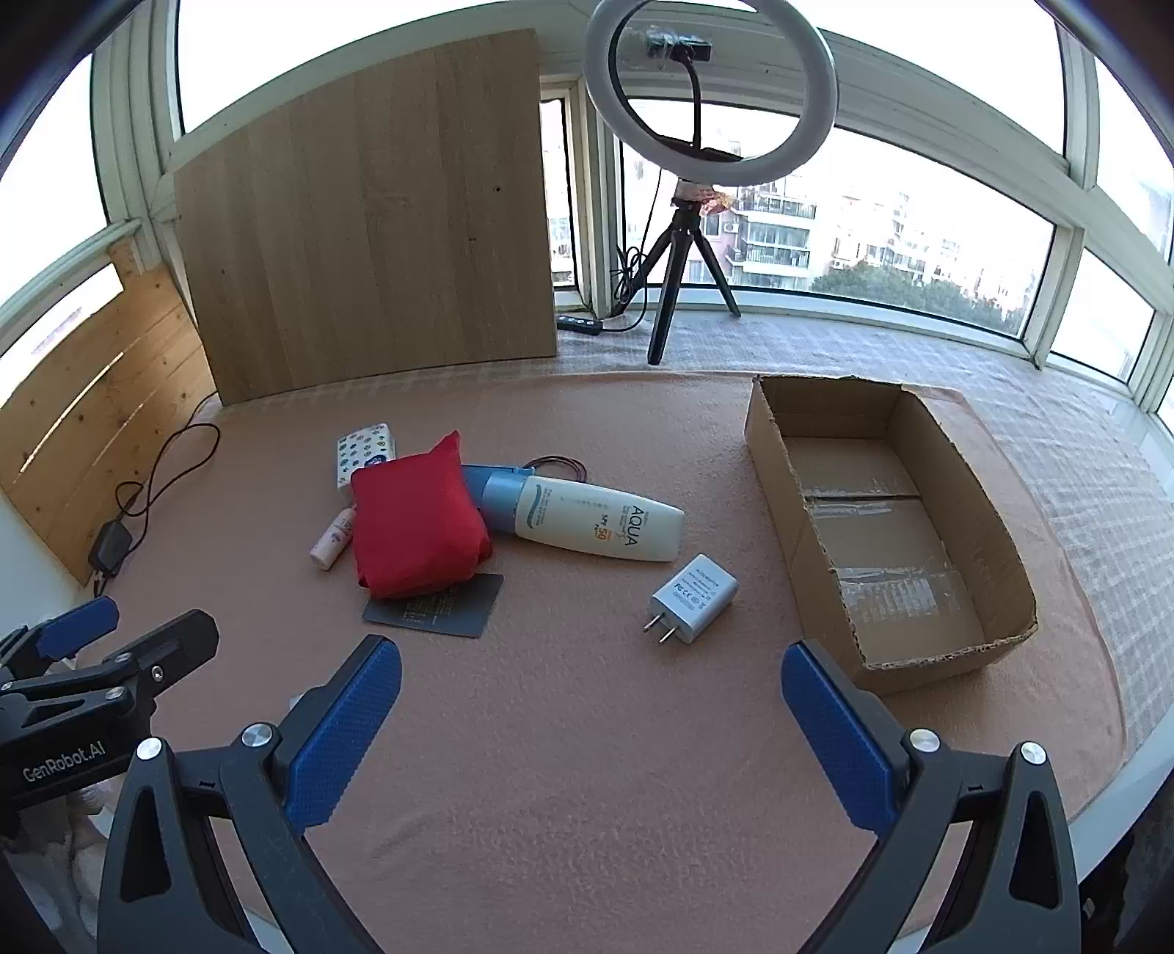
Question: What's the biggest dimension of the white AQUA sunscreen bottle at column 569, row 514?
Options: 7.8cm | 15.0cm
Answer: 15.0cm

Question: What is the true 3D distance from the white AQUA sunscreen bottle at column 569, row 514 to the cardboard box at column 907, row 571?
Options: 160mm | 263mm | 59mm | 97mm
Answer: 263mm

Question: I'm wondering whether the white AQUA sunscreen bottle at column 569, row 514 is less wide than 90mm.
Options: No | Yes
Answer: Yes

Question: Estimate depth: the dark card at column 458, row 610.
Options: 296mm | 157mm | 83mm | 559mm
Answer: 296mm

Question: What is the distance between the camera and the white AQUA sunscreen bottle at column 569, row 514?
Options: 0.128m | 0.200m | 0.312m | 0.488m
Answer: 0.312m

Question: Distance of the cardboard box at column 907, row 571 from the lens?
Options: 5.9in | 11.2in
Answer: 11.2in

